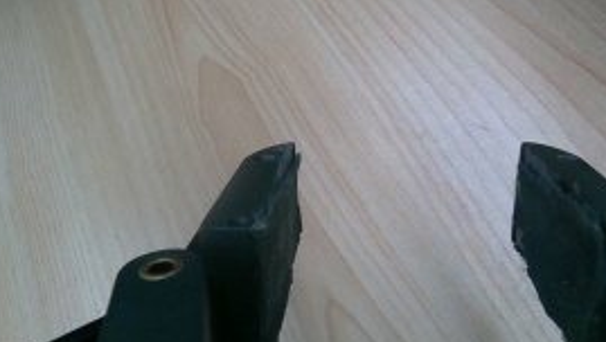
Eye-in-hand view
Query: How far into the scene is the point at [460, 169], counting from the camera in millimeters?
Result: Approximately 172 mm.
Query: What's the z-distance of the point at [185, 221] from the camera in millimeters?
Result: Approximately 201 mm.
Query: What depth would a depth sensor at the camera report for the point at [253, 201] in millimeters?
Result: Approximately 78 mm.
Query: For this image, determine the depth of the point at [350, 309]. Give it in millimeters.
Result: Approximately 165 mm.
